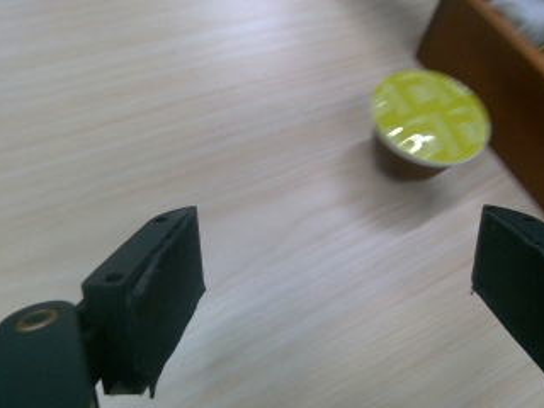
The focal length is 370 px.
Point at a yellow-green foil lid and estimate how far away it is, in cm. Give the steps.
Position in the image: (429, 113)
Opposite edges: (374, 118), (487, 118)
Span in the image = 487 - 374 = 113 px
Actual span ≈ 5.2 cm
Depth = focal length × actual span / span in the image = 370 × 5.2 / 113 = 17.0 cm
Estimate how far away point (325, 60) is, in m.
0.221
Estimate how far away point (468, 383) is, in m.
0.146
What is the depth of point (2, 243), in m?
0.151
